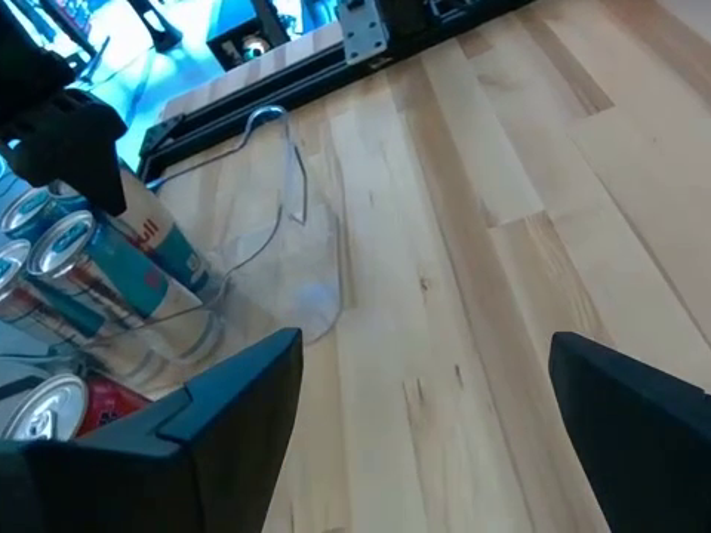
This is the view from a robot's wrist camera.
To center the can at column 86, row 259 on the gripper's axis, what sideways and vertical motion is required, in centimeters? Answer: 20.0 centimeters left, 4.1 centimeters down.
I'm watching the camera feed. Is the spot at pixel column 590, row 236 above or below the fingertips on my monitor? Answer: Above.
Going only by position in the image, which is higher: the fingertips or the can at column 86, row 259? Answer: The can at column 86, row 259.
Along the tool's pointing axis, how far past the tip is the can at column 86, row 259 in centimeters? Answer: 18.9 centimeters.
